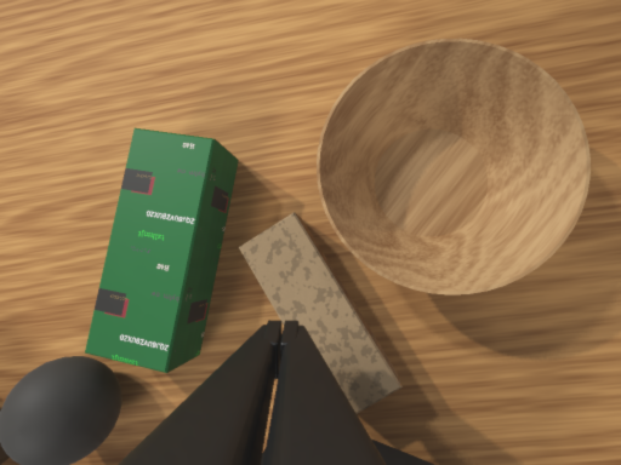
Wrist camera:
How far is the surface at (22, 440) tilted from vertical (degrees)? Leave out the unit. 81
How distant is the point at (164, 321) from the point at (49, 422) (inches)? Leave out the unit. 2
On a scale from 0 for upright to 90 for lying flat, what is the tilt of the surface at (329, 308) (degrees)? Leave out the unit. 90
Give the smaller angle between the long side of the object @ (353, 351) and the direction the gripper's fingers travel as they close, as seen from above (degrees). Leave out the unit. 58
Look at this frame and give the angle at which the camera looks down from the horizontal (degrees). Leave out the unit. 81
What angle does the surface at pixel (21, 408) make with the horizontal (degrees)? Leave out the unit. 22
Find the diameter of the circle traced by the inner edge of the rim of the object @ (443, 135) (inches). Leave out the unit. 4
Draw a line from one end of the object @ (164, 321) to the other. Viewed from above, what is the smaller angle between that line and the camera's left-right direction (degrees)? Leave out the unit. 80
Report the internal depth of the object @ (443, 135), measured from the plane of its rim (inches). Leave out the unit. 1
